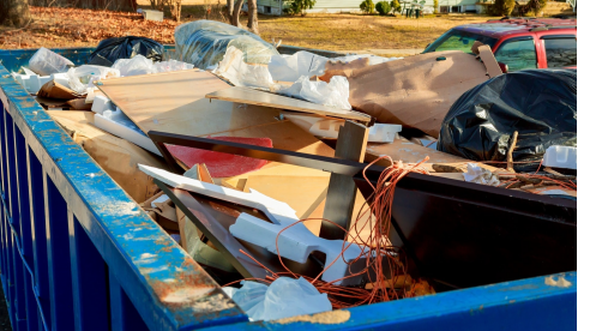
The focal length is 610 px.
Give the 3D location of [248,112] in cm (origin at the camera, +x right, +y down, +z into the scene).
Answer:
(-26, -30, 337)

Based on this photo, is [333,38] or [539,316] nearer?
[539,316]

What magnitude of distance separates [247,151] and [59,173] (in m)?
0.61

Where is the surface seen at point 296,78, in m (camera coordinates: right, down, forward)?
(0.01, -0.64, 4.49)

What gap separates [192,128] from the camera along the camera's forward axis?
321 centimetres

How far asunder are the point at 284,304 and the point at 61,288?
0.77 metres

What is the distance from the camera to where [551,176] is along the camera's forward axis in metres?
2.25

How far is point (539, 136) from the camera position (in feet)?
9.81

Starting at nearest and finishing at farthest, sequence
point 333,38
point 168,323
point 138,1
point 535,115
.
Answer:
point 168,323 → point 535,115 → point 333,38 → point 138,1

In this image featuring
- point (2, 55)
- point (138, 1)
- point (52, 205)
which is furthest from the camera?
point (138, 1)

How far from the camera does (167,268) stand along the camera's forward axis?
3.38 ft

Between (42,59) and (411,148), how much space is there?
3314mm

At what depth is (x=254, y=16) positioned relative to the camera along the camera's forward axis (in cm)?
1750

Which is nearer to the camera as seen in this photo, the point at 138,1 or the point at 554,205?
the point at 554,205

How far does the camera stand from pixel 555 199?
1458 millimetres

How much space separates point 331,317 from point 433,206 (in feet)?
2.87

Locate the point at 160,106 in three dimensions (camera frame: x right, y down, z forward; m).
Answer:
(-0.75, -0.33, 3.36)

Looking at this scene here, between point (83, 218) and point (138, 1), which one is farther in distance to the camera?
point (138, 1)

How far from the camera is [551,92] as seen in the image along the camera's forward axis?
3.13 meters

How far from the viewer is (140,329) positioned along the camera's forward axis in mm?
1119

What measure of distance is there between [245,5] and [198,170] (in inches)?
1005

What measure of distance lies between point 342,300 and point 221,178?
104 cm

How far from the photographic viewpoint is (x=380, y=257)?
179cm
